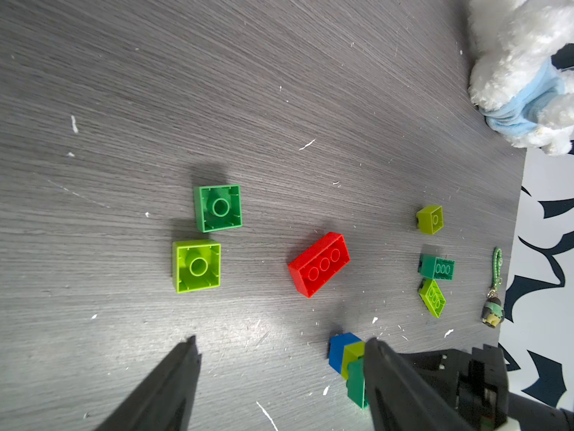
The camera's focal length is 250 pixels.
> If the gripper must move toward the small lime brick at pixel (430, 216), should it shift right or left in this view?
right
> As a diptych made by cutting this image in two, which panel shows the small lime brick at pixel (430, 216), right or left?
right
